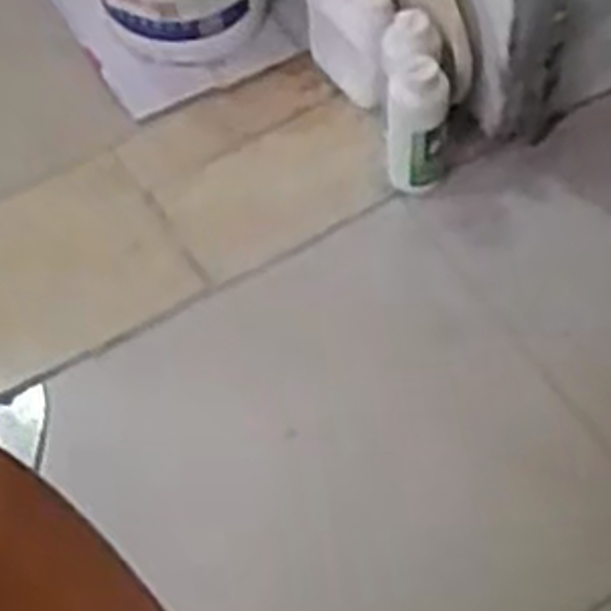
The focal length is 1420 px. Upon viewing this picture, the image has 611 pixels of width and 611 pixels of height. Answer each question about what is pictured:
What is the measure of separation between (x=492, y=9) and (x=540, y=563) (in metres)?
0.661

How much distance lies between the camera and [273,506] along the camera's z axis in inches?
66.66

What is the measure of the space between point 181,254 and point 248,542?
0.378 meters

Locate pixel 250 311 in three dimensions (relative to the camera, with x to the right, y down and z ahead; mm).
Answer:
(-68, 8, 1775)

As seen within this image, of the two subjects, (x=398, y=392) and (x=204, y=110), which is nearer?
(x=398, y=392)

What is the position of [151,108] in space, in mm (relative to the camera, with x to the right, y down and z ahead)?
(-209, -266, 1975)

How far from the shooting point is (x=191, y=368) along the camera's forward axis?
1789 mm

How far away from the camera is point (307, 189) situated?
184.2 centimetres

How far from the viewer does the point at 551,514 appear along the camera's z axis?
162.8cm

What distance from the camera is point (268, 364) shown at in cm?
176.1

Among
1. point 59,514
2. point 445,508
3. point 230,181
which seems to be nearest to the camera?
point 59,514

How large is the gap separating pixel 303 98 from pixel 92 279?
36.9 centimetres

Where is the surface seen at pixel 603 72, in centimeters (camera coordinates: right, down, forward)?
(39.0, -30.4, 187.2)

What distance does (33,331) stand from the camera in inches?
72.34

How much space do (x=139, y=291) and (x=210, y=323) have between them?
96 millimetres

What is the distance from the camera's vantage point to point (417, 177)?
71.29 inches

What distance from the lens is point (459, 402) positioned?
1703mm

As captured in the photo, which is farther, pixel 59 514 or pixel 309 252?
pixel 309 252

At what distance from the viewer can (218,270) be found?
5.865 feet

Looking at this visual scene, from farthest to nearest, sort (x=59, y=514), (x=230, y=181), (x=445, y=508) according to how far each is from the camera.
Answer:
(x=230, y=181) > (x=445, y=508) > (x=59, y=514)

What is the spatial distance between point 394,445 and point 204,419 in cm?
23.9

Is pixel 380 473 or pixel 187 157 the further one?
pixel 187 157

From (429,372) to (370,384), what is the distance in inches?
2.88
